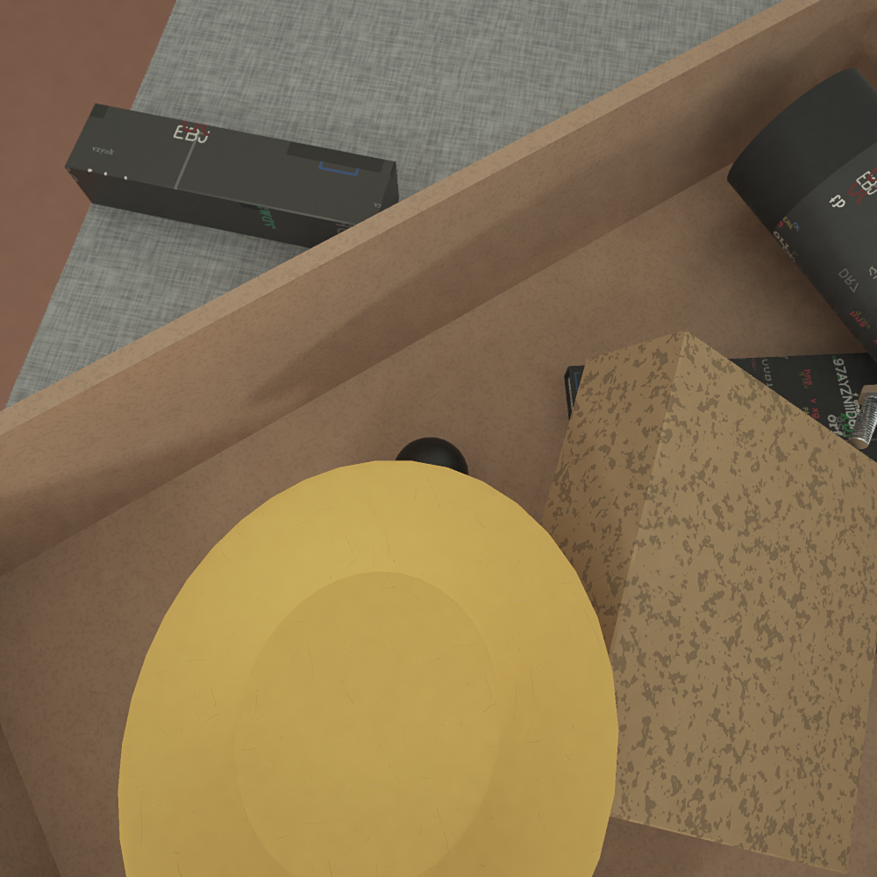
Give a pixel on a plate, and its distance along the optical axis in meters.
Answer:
(374, 694), 0.245 meters

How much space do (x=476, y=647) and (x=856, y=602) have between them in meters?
0.169

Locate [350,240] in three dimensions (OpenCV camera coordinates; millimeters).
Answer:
(-37, -83, 291)

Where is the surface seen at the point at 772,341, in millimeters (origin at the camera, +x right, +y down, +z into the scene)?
(195, -57, 405)

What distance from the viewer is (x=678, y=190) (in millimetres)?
433

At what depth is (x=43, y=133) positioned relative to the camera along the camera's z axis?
1325 millimetres

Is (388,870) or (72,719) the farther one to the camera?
(72,719)

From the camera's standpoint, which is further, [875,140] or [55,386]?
[875,140]

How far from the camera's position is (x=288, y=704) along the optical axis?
257mm

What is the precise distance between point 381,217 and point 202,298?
0.171 metres

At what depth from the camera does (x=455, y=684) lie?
23.5 centimetres

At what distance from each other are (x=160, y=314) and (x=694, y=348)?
1.010 feet

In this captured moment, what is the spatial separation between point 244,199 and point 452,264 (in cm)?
13.7

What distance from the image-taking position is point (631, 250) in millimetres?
424

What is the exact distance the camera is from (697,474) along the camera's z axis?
0.250 m

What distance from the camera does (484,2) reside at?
1.609 feet

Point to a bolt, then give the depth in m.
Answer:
[865,418], 0.301 m

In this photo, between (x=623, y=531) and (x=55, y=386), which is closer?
(x=623, y=531)

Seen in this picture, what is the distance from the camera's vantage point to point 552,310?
411 mm
